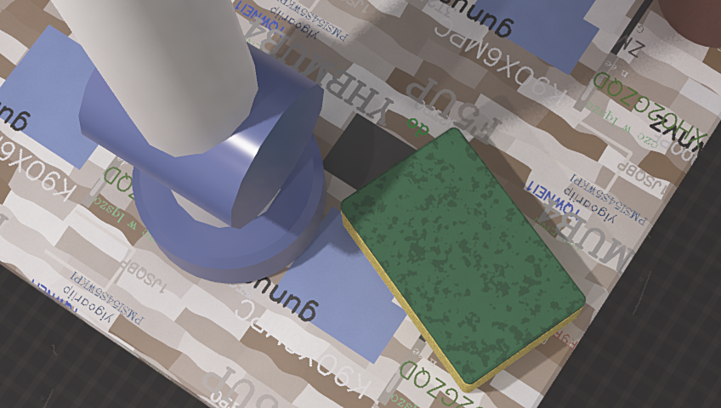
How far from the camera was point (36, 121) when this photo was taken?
67.4cm

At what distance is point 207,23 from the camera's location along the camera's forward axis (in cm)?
42.9

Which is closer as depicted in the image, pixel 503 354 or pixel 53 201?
pixel 503 354

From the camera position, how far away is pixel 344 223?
0.65 metres

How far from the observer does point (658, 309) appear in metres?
1.29

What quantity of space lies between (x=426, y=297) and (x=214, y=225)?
0.10 meters

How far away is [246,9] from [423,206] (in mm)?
138

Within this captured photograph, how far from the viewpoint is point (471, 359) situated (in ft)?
1.99

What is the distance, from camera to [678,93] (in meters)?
0.67

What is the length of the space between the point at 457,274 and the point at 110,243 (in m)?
0.16

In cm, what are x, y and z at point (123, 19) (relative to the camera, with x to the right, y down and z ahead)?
(-6.4, -5.0, 39.4)

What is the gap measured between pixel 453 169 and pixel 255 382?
0.418 ft

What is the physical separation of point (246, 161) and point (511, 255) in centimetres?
15.0

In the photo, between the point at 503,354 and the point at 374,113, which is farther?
the point at 374,113

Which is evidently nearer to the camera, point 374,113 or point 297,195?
point 297,195

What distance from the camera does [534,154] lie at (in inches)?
26.10

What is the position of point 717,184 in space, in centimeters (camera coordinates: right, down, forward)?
(32.4, -1.7, 132.2)

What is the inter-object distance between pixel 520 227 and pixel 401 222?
0.167ft

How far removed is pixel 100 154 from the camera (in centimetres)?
66.8

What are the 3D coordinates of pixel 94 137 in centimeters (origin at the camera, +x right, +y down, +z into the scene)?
(-10.0, -2.5, 54.7)

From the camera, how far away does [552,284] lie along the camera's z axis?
614mm
